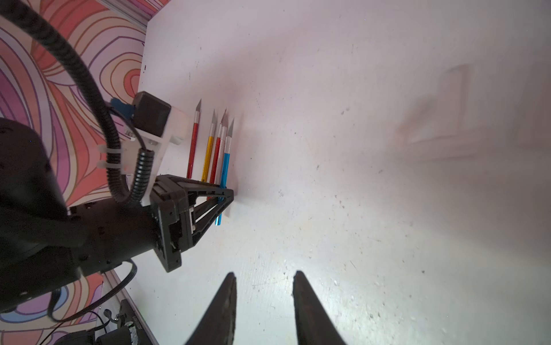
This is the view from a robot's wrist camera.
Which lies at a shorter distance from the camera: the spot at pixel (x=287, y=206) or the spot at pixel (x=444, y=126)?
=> The nearer to the camera, of the spot at pixel (x=287, y=206) and the spot at pixel (x=444, y=126), is the spot at pixel (x=444, y=126).
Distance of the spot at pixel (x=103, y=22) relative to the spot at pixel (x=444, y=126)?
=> Measured in 3D, the distance from the spot at pixel (x=444, y=126) to the spot at pixel (x=103, y=22) is 0.800 m.
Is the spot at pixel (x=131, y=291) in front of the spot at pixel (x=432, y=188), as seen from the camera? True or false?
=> false
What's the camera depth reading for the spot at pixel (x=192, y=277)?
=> The distance from the camera to the spot at pixel (x=192, y=277) comes out to 0.323 m.
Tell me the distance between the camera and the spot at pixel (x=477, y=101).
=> Measured from the camera, the spot at pixel (x=477, y=101) is 0.131 m away.
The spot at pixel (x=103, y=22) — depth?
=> The spot at pixel (x=103, y=22) is at a depth of 0.543 m.
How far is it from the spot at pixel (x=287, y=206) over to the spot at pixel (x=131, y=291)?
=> As the crow flies, the spot at pixel (x=287, y=206) to the spot at pixel (x=131, y=291) is 0.504 m.
